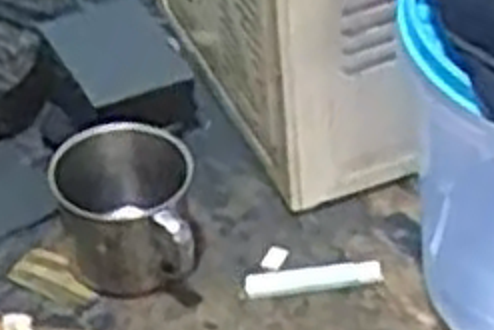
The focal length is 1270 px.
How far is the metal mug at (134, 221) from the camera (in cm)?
76.9
